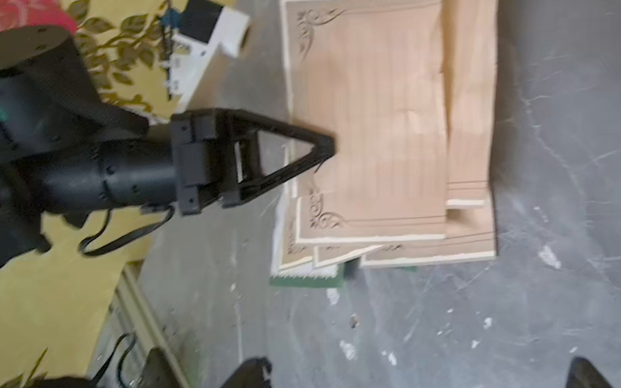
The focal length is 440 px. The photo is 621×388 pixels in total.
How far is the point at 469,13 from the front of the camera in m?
0.299

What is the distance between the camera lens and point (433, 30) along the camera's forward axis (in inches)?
11.73

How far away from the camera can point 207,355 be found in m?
0.558

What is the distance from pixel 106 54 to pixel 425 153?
21.46 inches

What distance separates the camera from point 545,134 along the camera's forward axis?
0.267 m

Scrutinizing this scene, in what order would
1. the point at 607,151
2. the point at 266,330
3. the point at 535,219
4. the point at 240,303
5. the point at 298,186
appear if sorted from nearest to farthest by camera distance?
1. the point at 607,151
2. the point at 535,219
3. the point at 298,186
4. the point at 266,330
5. the point at 240,303

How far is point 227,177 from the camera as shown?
0.951ft

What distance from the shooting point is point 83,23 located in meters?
0.656

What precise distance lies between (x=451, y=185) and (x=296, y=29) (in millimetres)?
151

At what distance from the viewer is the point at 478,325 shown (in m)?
0.289

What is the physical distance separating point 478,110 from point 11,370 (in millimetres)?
774

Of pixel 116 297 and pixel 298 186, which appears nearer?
pixel 298 186

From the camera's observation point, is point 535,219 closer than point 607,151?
No

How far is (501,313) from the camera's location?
27.7cm

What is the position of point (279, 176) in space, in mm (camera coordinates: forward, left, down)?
(306, 17, -12)

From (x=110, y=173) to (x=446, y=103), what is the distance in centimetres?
22.3

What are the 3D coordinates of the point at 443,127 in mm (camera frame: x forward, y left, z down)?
(306, -99, -46)

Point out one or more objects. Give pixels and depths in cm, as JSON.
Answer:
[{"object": "green-bordered sheet", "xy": [308, 274], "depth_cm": 42.9}]
